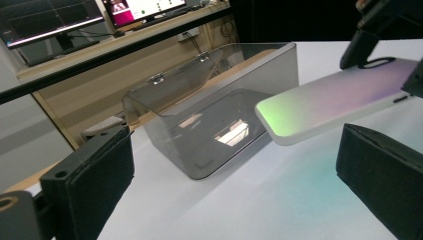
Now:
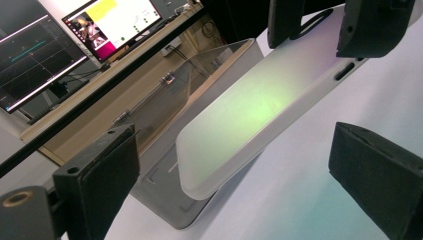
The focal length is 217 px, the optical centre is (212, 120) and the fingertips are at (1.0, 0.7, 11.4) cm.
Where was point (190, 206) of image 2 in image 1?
[205, 164]
